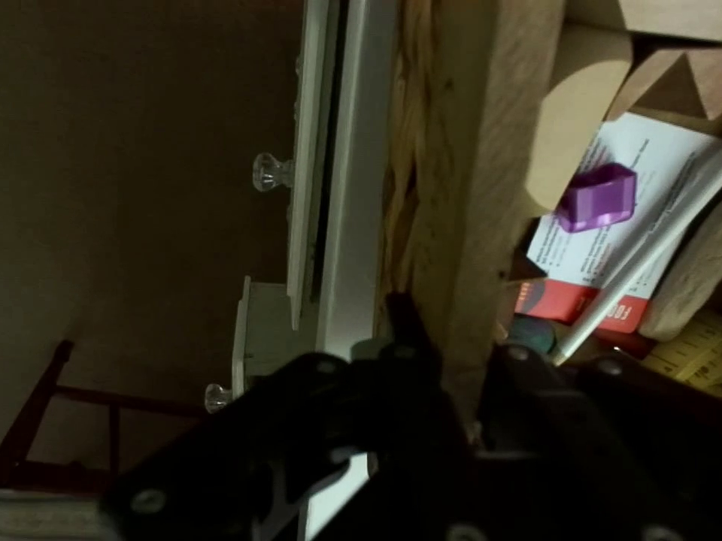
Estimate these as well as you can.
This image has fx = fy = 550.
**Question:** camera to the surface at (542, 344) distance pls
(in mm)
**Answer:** 252 millimetres

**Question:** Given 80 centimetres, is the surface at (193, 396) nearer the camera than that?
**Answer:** no

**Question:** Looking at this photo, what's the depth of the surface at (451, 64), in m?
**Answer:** 0.111 metres

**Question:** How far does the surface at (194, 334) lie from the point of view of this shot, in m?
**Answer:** 1.417 metres

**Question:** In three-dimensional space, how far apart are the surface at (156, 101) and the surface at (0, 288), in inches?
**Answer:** 24.8 inches

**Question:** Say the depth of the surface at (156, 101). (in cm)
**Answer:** 111.7 centimetres

